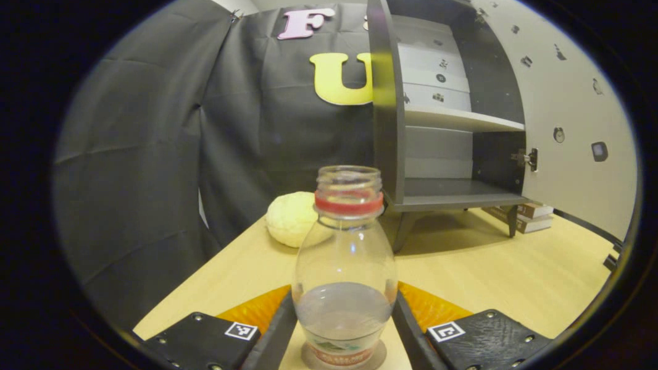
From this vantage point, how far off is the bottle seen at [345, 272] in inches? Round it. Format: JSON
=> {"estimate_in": 4}
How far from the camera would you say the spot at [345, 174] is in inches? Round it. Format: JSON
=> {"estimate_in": 4}
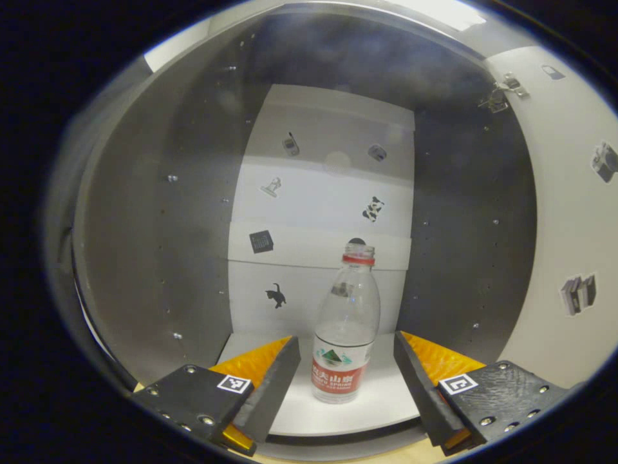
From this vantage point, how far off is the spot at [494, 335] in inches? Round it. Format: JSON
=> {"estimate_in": 6}
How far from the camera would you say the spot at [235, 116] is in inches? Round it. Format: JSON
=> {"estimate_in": 10}
